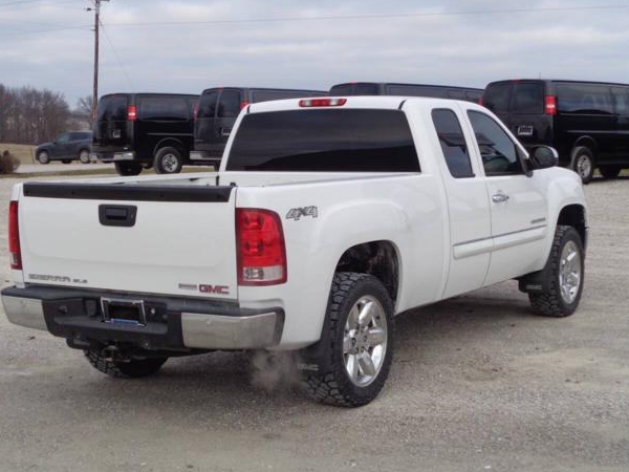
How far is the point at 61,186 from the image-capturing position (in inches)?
213

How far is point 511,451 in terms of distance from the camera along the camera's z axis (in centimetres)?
498

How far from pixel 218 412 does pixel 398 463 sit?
1405 mm

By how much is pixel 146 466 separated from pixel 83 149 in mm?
38387

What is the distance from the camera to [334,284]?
5.54m

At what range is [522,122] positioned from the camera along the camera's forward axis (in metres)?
18.7

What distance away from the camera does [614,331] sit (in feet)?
25.2

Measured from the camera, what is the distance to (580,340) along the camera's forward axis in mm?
7432

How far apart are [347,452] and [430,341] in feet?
8.55

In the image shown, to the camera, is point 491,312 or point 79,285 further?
point 491,312

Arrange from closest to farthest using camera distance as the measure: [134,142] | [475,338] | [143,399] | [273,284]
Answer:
[273,284]
[143,399]
[475,338]
[134,142]

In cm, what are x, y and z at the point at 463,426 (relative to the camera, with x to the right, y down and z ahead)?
(87, 111, 539)

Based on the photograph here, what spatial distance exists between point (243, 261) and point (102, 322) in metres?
1.00

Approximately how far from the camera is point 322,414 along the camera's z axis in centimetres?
566

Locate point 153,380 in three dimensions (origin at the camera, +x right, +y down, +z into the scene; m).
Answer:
(-1.14, 1.03, 6.57)

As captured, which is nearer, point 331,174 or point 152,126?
point 331,174

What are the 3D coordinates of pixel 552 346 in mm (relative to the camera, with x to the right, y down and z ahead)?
(1865, 865, 7247)

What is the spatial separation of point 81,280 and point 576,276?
482cm

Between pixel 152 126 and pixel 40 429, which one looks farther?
pixel 152 126

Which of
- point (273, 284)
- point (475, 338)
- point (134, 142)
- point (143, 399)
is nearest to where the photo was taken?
point (273, 284)

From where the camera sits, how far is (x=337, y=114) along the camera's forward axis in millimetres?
6868

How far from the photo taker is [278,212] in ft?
16.2

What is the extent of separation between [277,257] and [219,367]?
2.14 meters
